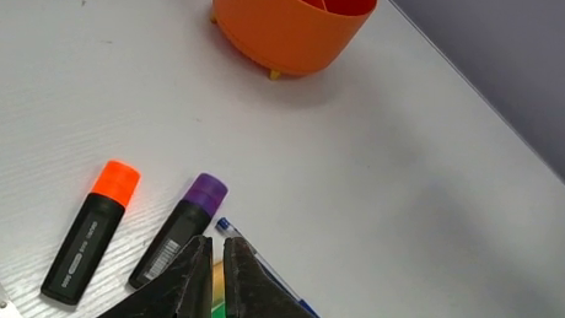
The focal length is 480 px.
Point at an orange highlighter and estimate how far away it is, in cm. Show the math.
Location: (89, 237)
Opposite edges: (72, 224), (108, 242)
Size in pixels = √((108 − 72)² + (242 − 224)²) = 40 px
Actual size ≈ 2.6 cm
Depth = focal length × actual size ÷ size in pixels = 480 × 2.6 ÷ 40 = 31.2 cm
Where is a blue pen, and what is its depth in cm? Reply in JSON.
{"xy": [225, 227], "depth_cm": 36.2}
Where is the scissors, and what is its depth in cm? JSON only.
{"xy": [6, 313], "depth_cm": 27.2}
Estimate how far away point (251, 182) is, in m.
0.402
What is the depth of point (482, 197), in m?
0.526
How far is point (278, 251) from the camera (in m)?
0.375
